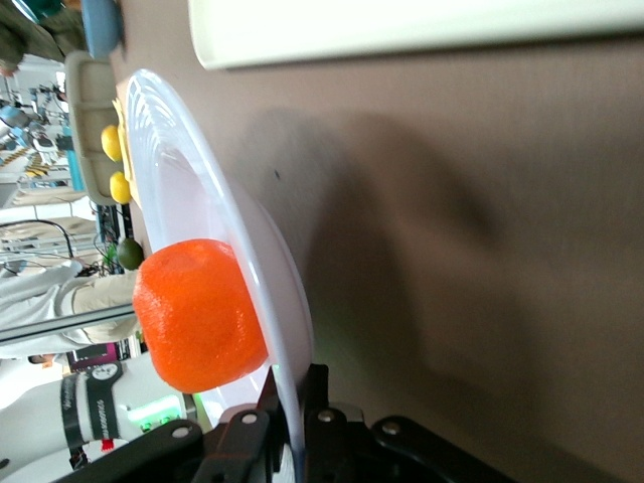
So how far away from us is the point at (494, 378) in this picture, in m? approximately 0.120 metres
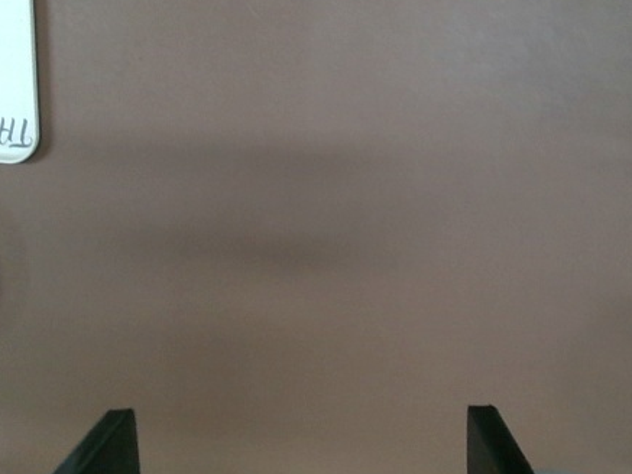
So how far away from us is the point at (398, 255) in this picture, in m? approximately 0.575 metres
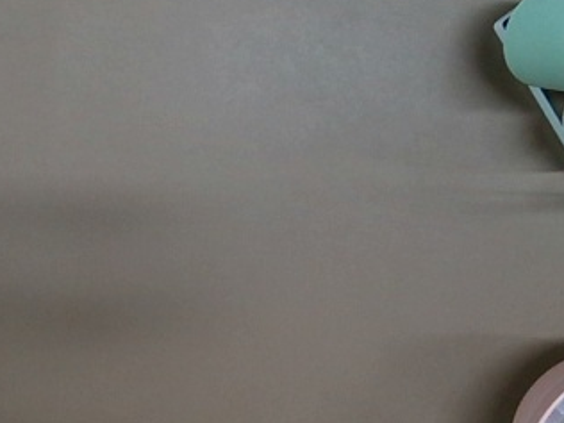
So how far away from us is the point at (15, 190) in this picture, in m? approximately 0.580 metres
